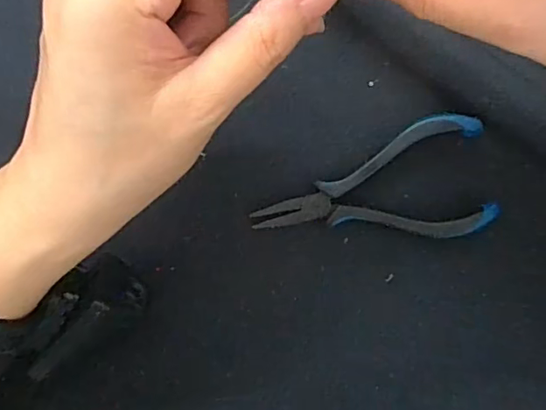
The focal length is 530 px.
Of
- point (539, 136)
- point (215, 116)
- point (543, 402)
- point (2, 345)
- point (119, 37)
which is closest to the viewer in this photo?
point (119, 37)

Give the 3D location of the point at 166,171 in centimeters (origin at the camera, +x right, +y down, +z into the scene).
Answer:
(-3.7, -1.2, 18.2)

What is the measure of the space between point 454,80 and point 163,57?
16.0 centimetres

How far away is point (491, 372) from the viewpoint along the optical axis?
1.006 ft

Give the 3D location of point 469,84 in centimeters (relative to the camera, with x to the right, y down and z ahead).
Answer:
(9.7, -5.9, 26.0)

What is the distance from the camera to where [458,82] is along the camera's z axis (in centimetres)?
26.2

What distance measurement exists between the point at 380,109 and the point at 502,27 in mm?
123

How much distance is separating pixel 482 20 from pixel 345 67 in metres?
0.119

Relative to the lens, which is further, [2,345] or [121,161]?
[2,345]

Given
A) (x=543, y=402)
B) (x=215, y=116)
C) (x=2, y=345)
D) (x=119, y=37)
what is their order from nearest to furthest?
(x=119, y=37)
(x=215, y=116)
(x=2, y=345)
(x=543, y=402)

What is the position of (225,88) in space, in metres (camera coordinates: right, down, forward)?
(-0.015, -0.038, 0.171)

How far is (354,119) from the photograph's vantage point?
278mm

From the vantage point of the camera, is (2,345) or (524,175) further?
(524,175)

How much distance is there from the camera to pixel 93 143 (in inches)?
6.40

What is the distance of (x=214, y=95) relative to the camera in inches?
6.72

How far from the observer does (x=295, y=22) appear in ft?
0.560

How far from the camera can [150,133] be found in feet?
0.552

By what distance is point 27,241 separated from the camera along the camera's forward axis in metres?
0.183

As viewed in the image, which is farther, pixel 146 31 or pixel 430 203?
pixel 430 203

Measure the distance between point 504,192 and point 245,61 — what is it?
0.593 feet

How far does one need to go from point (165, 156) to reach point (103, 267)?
0.103 meters

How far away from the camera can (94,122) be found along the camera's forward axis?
159 millimetres

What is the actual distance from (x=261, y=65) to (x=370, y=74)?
11.5 centimetres
